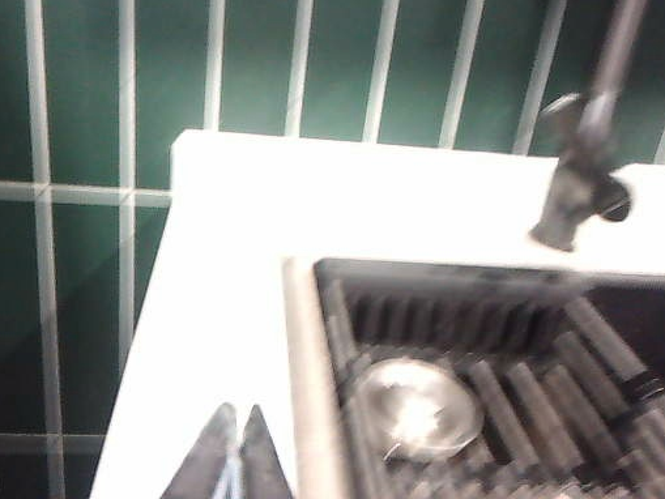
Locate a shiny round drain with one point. [417, 405]
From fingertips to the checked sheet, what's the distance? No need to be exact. I don't see the checked sheet anywhere in the frame.
